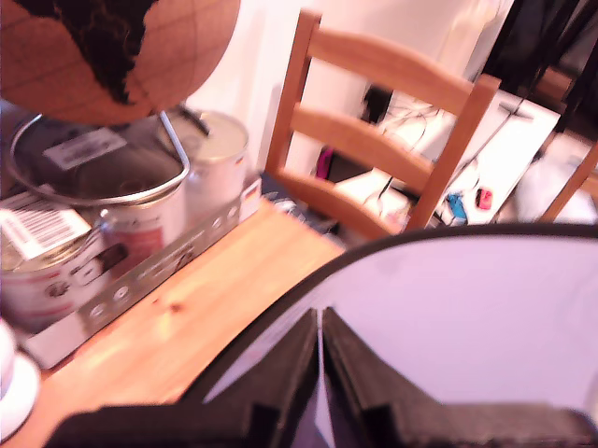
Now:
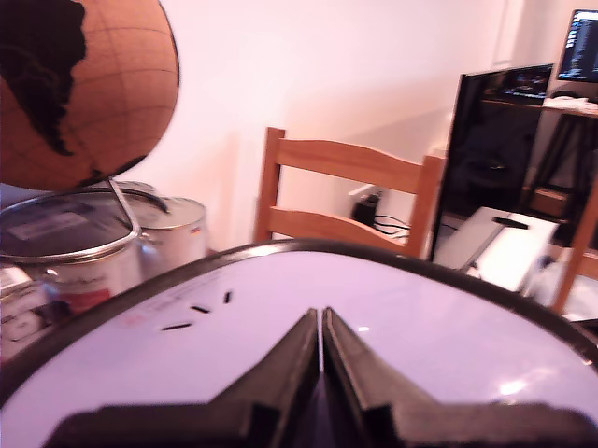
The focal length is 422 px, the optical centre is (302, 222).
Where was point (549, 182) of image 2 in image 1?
[561, 60]
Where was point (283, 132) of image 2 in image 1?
[319, 20]
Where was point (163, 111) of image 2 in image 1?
[226, 43]
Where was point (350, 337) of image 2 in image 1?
on the gripper
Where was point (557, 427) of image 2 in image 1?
on the gripper
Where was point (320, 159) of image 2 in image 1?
[359, 59]
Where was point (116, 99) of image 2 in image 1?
[187, 44]
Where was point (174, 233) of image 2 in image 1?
[219, 165]
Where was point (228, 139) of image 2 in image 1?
[253, 18]
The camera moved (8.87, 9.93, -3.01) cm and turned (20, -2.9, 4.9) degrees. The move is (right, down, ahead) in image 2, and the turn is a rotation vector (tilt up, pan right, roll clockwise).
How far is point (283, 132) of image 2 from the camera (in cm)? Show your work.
Match in image 1: (319, 20)
Lens distortion: small
With the camera's turn undone = (319, 20) rotated by (-20, 2.9, -4.9) degrees = (328, 179)
Parallax in y = 179 - 132 = 47 px
Pixels from centre = 179 - 222 = -43 px
Depth = (focal length * move down - pixels from centre * move ahead) / parallax = (422 * 9.93 - (-43) * (-3.01)) / 47 = (4190.46 - 129.43) / 47 = 4061.03 / 47 = 86.4 cm
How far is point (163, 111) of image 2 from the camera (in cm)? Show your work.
Match in image 1: (226, 43)
Lens distortion: small
With the camera's turn undone = (226, 43) rotated by (-20, 2.9, -4.9) degrees = (245, 206)
Parallax in y = 206 - 111 = 95 px
Pixels from centre = 206 - 222 = -16 px
Depth = (focal length * move down - pixels from centre * move ahead) / parallax = (422 * 9.93 - (-16) * (-3.01)) / 95 = (4190.46 - 48.16) / 95 = 4142.3 / 95 = 43.6 cm
